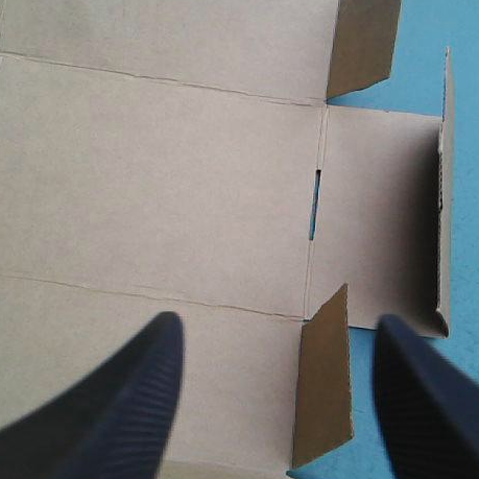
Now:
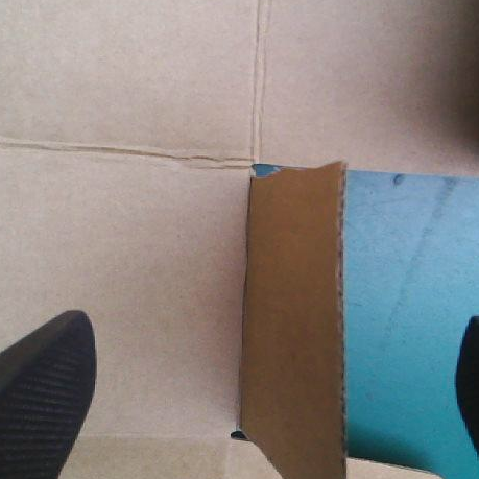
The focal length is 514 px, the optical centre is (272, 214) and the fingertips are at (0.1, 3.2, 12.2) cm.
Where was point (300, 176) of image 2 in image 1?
[326, 308]
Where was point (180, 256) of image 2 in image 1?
[263, 364]
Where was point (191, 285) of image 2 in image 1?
[268, 380]
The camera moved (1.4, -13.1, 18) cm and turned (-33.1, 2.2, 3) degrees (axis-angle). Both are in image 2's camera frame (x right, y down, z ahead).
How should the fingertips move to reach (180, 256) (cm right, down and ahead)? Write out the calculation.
Same point in image 1: (263, 364)
Lens distortion: small
With the camera's turn undone = (263, 364) rotated by (33.1, -2.2, -3) degrees = (243, 59)
Disparity in y = 59 - 256 = -197 px
Pixels from centre = 59 - 214 = -155 px
Depth = (focal length × move down - pixels from centre × move ahead) / disparity = (514 × (-13.1) - (-155) × 18) / (-197) = (-6733.4 - (-2790)) / (-197) = -3943.4 / (-197) = 20.0 cm
Right of the camera = (x - centre x) × depth / focal length = (180 - 272) × 20.0 / 514 = -3.6 cm
Down from the camera = (y - centre y) × depth / focal length = (256 - 214) × 20.0 / 514 = 1.6 cm
Offset = (right, down, depth) - fingertips = (-3.6, 1.6, 20.0) - (0.1, 3.2, 12.2) = (-3.7, -1.6, 7.8) cm
Between the fingers? no
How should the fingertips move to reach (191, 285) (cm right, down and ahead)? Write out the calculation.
Same point in image 1: (268, 380)
Lens distortion: small
With the camera's turn undone = (268, 380) rotated by (33.1, -2.2, -3) degrees = (249, 75)
Disparity in y = 75 - 285 = -210 px
Pixels from centre = 75 - 214 = -139 px
Depth = (focal length × move down - pixels from centre × move ahead) / disparity = (514 × (-13.1) - (-139) × 18) / (-210) = (-6733.4 - (-2502)) / (-210) = -4231.4 / (-210) = 20.1 cm
Right of the camera = (x - centre x) × depth / focal length = (191 - 272) × 20.1 / 514 = -3.2 cm
Down from the camera = (y - centre y) × depth / focal length = (285 - 214) × 20.1 / 514 = 2.8 cm
Offset = (right, down, depth) - fingertips = (-3.2, 2.8, 20.1) - (0.1, 3.2, 12.2) = (-3.3, -0.4, 7.9) cm
Between the fingers? no
